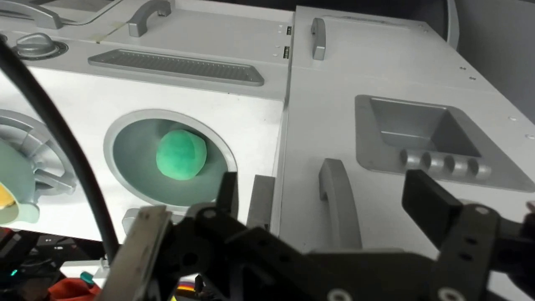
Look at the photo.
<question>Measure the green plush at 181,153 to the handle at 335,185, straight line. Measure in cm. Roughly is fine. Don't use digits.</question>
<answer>Twenty-four centimetres</answer>
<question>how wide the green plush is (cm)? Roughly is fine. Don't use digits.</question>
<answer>Six centimetres</answer>
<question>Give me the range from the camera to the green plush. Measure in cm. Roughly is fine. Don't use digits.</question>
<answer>Thirty-eight centimetres</answer>
